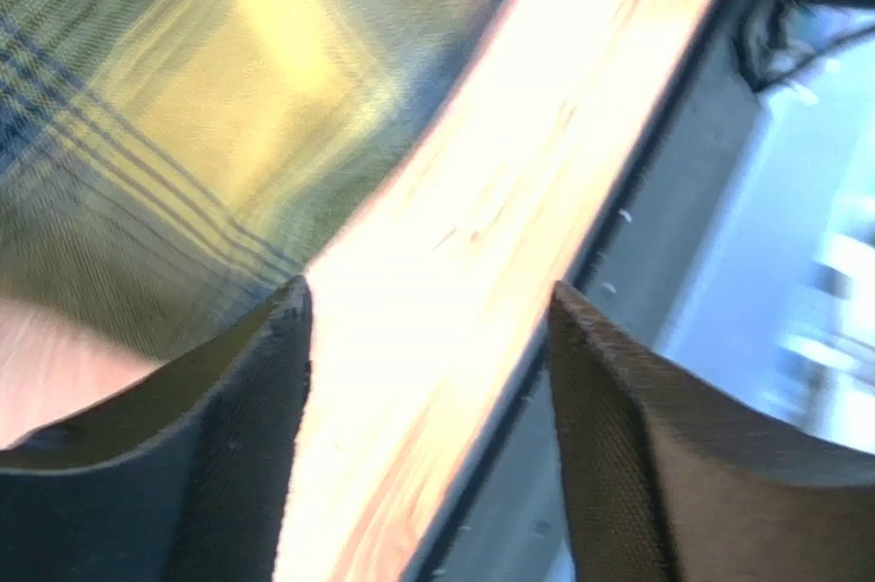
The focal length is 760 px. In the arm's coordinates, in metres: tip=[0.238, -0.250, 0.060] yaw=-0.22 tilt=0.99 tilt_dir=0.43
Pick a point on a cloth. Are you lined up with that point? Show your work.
Cloth: pixel (88, 9)
Where the gripper would land if lowered vertically: (236, 225)
Gap right in the picture ≈ -0.031 m
Gap up in the picture ≈ 0.055 m
Picture right, in the arm's axes = (cos(yaw), sin(yaw)) = (cos(-0.22), sin(-0.22)) = (0.976, -0.218)
Picture up, in the arm's axes = (-sin(yaw), cos(yaw)) = (0.218, 0.976)
Move = gap right · picture right + gap up · picture up = -0.031 · (0.976, -0.218) + 0.055 · (0.218, 0.976) = (-0.018, 0.060) m
New position = tip + move = (0.238, -0.250) + (-0.018, 0.060) = (0.220, -0.190) m
Distance to move = √((-0.018)² + 0.060²) = 0.063 m
Lined up (within 0.02 m)? 0.063 ≥ 0.02, so no
